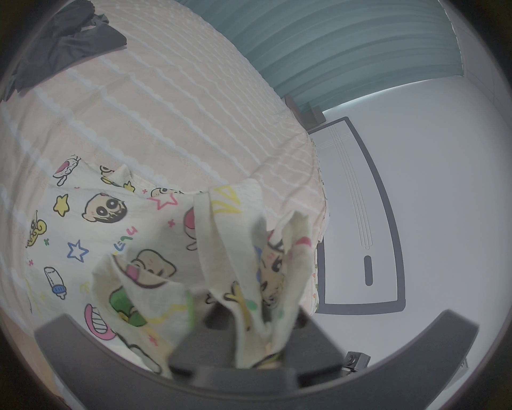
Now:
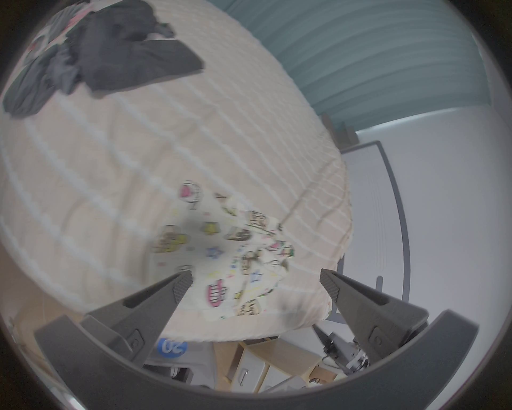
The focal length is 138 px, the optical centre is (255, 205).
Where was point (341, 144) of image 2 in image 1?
[308, 124]
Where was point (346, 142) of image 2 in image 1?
[312, 122]
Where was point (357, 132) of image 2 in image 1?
[323, 112]
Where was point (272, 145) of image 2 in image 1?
[206, 112]
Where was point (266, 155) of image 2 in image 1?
[195, 122]
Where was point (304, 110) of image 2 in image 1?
[260, 87]
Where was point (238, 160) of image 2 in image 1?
[147, 127]
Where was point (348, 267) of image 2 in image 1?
[330, 251]
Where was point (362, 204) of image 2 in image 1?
[335, 182]
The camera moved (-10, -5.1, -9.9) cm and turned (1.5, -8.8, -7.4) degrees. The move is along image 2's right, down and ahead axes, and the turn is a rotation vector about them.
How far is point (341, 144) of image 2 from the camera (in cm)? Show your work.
Same point in image 1: (308, 124)
Lens distortion: too large to triangulate
Depth ≈ 122.5 cm
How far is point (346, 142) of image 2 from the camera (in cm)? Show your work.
Same point in image 1: (312, 122)
Lens distortion: too large to triangulate
Depth ≈ 119.0 cm
